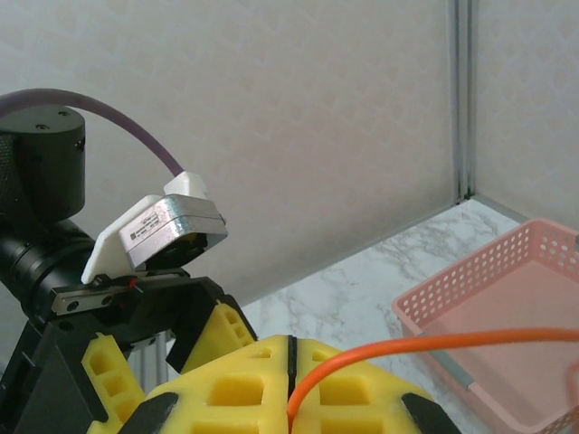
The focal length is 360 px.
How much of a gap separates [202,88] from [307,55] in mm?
178

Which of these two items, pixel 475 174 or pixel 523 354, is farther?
pixel 475 174

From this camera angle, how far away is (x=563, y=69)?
0.52 metres

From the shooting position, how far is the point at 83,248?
211mm

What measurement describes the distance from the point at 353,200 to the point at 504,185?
1.008 ft

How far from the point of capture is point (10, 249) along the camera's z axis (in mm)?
198

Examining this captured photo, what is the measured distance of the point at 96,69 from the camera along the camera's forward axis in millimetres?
487

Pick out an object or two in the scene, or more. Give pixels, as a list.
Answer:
- orange cable (434, 341)

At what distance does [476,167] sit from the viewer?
77.8 cm

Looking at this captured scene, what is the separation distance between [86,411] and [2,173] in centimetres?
12.8

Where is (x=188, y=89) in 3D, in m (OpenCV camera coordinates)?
(-0.153, -0.198, 0.538)

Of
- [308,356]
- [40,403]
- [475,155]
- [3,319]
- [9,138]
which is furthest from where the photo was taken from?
[475,155]

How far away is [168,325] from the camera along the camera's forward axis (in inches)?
9.32

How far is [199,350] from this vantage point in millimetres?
238

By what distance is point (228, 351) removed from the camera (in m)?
0.23

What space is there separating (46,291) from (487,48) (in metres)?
0.73

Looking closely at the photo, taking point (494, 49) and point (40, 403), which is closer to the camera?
point (40, 403)

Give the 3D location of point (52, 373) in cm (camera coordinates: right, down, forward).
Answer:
(-9.5, 6.2, 14.2)
